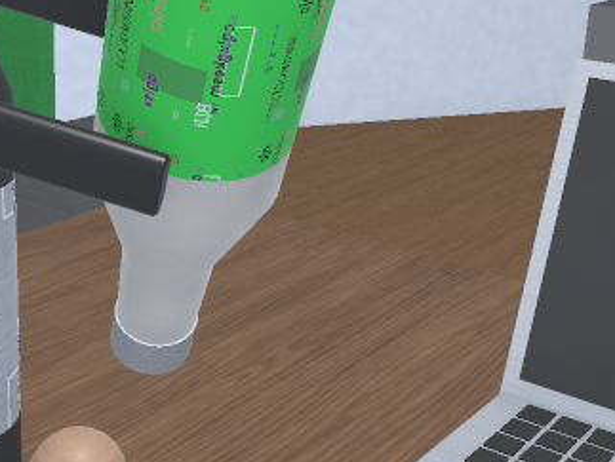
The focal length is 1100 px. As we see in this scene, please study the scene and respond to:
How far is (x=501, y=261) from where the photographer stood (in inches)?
109.31

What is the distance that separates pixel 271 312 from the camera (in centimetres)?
71.6

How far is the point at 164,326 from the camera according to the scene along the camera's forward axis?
0.381m

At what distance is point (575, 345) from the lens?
0.583 m

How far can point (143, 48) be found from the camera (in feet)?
0.924

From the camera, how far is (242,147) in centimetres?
30.2

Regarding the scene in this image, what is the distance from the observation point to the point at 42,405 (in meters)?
0.586

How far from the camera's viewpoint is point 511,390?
0.602 metres
